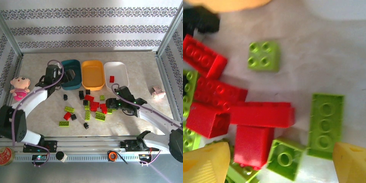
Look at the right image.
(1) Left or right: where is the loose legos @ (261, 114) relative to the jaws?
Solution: That's left.
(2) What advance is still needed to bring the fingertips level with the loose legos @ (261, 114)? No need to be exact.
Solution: 2 inches forward.
